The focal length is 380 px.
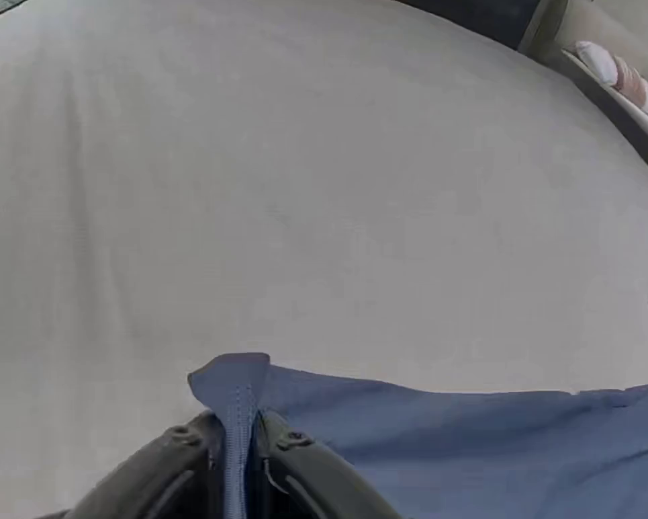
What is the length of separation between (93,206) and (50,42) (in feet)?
1.025

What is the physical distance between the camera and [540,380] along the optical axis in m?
0.223

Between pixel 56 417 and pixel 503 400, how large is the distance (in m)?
0.225

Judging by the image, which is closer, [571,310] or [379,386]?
[379,386]

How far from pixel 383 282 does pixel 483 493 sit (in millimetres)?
132

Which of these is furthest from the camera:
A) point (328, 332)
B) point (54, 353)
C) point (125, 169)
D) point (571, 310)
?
point (571, 310)

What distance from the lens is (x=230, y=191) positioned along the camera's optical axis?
239 mm

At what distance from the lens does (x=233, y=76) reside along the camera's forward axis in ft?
1.133

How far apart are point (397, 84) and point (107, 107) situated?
0.340 metres

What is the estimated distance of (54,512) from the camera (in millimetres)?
103

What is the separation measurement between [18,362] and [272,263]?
14.4 cm

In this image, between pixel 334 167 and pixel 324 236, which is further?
pixel 334 167

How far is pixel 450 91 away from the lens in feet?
1.620

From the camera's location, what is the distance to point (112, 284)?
0.570ft

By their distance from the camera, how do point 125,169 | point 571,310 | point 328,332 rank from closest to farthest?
point 328,332
point 125,169
point 571,310

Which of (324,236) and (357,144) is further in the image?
(357,144)

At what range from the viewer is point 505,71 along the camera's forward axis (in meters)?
0.733

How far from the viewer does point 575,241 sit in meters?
0.346

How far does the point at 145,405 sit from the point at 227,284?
0.076 metres

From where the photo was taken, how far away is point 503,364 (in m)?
0.221

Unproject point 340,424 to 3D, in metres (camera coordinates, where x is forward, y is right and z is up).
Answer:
(0.159, 0.009, -0.072)

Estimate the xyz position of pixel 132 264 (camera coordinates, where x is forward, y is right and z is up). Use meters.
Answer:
(0.185, -0.101, -0.003)

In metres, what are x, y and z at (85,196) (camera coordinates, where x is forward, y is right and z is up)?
(0.201, -0.145, 0.039)
